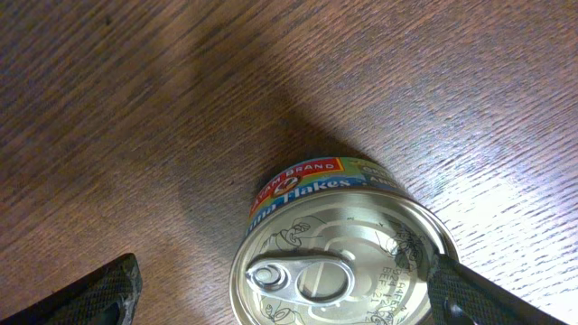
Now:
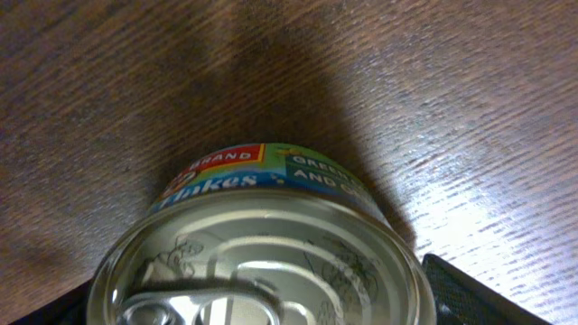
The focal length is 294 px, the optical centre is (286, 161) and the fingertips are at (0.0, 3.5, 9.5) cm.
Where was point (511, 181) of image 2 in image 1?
[524, 171]
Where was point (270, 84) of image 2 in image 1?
[334, 114]
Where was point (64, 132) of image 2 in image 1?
[191, 159]
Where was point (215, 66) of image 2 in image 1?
[295, 106]
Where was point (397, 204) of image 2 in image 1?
[433, 195]
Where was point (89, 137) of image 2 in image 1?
[208, 162]
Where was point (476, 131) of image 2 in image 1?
[490, 135]
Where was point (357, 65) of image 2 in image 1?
[395, 96]
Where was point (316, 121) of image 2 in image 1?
[367, 138]
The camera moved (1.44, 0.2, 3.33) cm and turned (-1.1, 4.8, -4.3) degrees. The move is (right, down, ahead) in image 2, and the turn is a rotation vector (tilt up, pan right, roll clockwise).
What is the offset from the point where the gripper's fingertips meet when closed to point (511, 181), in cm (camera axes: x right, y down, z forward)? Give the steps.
Match in image 1: (524, 171)
Lens distortion: small
Corrected for the turn = (524, 171) rotated by (1.1, -4.8, 4.3) degrees = (484, 181)
Parallax in x = 484 - 511 = -27 px
Pixels from centre = 484 - 286 = 198 px
Depth = (focal length · move right - pixels from centre · move ahead) / parallax = (294 · 1.44 - 198 · 3.33) / (-27) = (423.36 - 659.34) / (-27) = -235.98 / (-27) = 8.7 cm
Right of the camera = (x - centre x) · depth / focal length = (511 - 286) · 8.7 / 294 = 6.7 cm
Down from the camera = (y - centre y) · depth / focal length = (181 - 161) · 8.7 / 294 = 0.6 cm
From the fingertips = (right, down, depth) - fingertips = (6.7, 0.6, 8.7) - (0.0, 3.5, 9.5) = (6.7, -2.9, -0.8) cm
Between the fingers? no
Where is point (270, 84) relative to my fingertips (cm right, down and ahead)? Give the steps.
Match in image 1: (334, 114)
Lens distortion: small
Corrected for the turn = (334, 114) rotated by (1.1, -4.8, 4.3) degrees = (313, 112)
Parallax in x = 313 - 270 = 43 px
Pixels from centre = 313 - 286 = 27 px
Depth = (focal length · move right - pixels from centre · move ahead) / parallax = (294 · 1.44 - 27 · 3.33) / 43 = (423.36 - 89.91) / 43 = 333.45 / 43 = 7.8 cm
Right of the camera = (x - centre x) · depth / focal length = (270 - 286) · 7.8 / 294 = -0.4 cm
Down from the camera = (y - centre y) · depth / focal length = (84 - 161) · 7.8 / 294 = -2.0 cm
From the fingertips = (right, down, depth) - fingertips = (-0.4, -2.0, 7.8) - (0.0, 3.5, 9.5) = (-0.4, -5.5, -1.7) cm
Between the fingers? no
